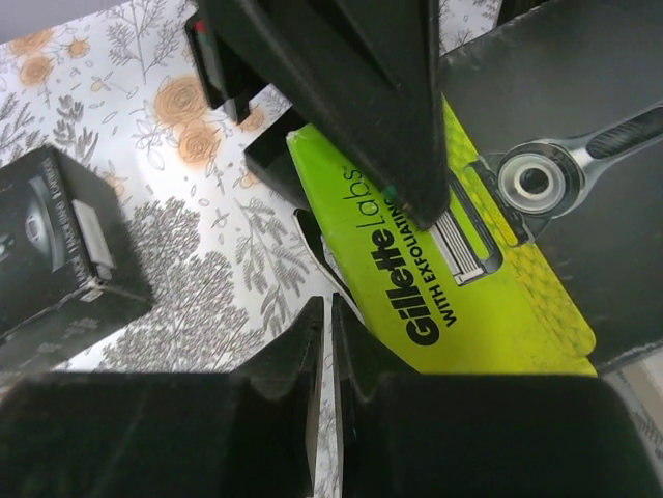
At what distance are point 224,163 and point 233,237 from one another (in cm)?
5.3

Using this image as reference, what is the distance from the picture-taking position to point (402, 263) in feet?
0.366

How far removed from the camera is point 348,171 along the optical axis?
4.70 inches

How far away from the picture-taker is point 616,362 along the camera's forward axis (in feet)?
0.315

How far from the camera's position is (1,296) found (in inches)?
7.77

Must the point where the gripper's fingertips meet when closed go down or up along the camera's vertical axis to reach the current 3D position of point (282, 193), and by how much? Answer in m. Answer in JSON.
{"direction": "up", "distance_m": 0.047}

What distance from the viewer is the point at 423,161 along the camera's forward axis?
0.354ft

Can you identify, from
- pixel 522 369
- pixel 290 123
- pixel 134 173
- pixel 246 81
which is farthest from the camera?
pixel 134 173

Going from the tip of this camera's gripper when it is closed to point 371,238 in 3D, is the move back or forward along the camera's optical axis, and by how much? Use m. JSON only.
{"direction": "back", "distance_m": 0.035}

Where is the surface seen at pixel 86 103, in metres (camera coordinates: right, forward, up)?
(-0.185, 0.303, 0.113)

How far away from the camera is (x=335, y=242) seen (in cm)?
11.6

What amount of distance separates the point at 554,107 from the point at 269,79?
0.081m

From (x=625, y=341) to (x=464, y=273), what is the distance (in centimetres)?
4.0

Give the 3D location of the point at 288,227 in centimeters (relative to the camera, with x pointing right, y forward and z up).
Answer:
(-2.6, 24.3, 1.5)

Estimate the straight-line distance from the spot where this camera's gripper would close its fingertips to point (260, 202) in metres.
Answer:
0.121

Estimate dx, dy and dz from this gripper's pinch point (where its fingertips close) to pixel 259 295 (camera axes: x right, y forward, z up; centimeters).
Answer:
(-4.0, 8.3, -0.5)

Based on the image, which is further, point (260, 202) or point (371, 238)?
point (260, 202)

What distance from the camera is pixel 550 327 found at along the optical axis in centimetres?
10.1

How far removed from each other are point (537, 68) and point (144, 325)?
0.230 meters

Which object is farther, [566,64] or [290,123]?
[290,123]

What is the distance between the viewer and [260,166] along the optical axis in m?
0.181

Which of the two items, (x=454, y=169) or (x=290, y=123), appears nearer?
(x=454, y=169)

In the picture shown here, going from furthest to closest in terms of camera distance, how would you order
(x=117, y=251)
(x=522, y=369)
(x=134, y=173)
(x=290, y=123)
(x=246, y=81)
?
1. (x=134, y=173)
2. (x=117, y=251)
3. (x=290, y=123)
4. (x=246, y=81)
5. (x=522, y=369)

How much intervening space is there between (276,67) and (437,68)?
4.5cm

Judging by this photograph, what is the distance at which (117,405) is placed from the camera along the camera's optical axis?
0.032 m

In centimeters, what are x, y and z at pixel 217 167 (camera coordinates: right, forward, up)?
(-7.5, 26.5, 5.6)

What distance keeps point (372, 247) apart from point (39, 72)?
1.158 ft
